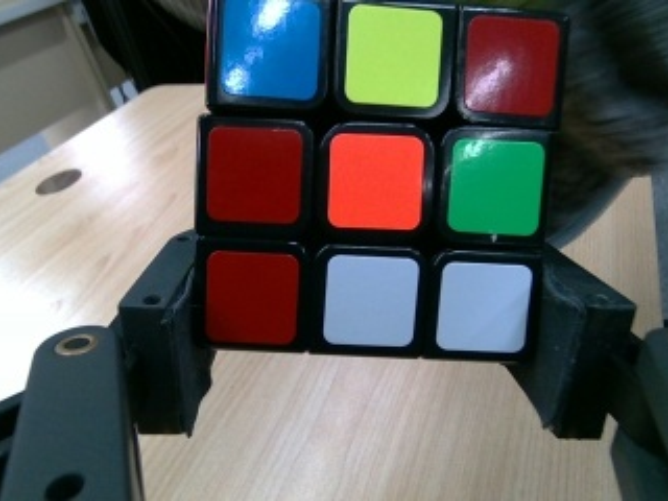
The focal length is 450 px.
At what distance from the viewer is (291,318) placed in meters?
0.082

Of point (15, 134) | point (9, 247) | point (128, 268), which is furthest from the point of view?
point (15, 134)

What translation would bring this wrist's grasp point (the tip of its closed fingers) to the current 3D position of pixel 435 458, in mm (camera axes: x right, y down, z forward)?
(40, 86, 81)

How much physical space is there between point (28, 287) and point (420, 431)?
30.0 cm

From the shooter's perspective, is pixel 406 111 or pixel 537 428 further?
pixel 537 428

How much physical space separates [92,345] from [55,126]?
1.893 metres

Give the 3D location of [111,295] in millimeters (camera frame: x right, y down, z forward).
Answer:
(-154, 31, 304)

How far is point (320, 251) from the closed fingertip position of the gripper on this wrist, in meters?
0.032

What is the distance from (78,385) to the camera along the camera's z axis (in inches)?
2.35

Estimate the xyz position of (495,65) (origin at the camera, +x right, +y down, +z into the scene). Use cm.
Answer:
(2.7, -3.1, 7.7)

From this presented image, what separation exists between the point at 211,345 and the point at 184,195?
13.20 inches

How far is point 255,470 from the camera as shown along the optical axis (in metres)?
0.199

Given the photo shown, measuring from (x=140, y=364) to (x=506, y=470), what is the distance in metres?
0.168

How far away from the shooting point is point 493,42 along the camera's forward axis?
76 millimetres

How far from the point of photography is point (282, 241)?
80 millimetres

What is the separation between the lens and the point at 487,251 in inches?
3.27

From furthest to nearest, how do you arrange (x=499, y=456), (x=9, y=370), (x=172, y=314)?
(x=9, y=370), (x=499, y=456), (x=172, y=314)

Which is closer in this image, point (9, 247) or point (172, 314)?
point (172, 314)

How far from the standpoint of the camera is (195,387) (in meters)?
0.083

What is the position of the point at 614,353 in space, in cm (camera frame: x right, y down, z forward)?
(4.5, 1.6, 7.5)

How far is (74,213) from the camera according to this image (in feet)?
1.315

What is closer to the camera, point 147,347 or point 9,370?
point 147,347

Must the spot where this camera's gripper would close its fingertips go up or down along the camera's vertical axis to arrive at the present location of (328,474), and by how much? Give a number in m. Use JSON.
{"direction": "down", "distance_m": 0.094}

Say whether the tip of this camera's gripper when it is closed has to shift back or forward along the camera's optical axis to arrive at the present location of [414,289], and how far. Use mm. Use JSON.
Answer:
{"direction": "back", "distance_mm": 30}

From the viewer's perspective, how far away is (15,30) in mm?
1426

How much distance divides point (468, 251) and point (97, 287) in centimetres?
30.4

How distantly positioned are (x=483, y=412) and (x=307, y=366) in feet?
0.286
